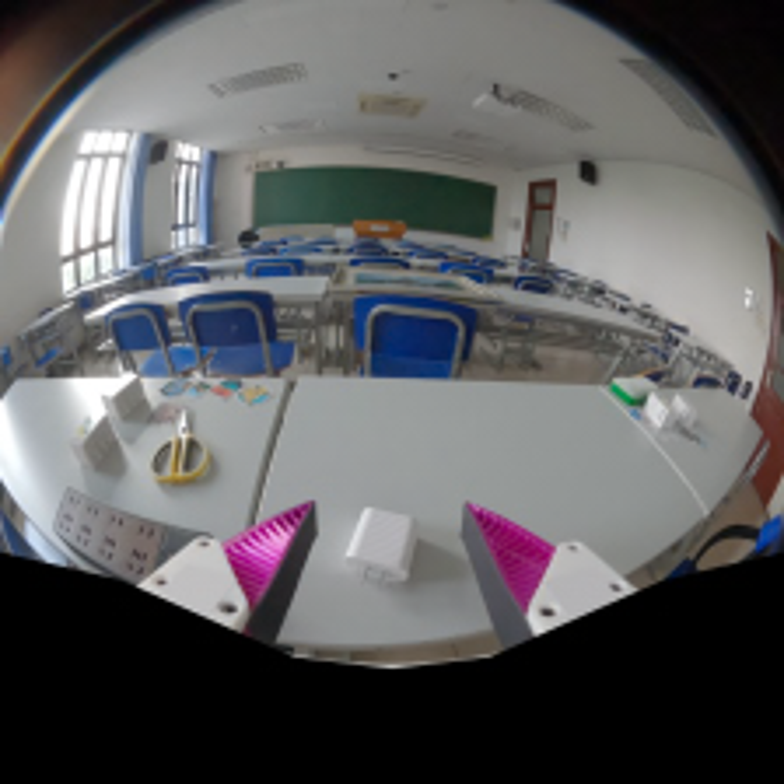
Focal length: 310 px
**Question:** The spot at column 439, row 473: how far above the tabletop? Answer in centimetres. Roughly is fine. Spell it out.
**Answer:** zero centimetres

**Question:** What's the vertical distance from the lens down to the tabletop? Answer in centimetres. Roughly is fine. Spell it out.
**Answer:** twenty-four centimetres

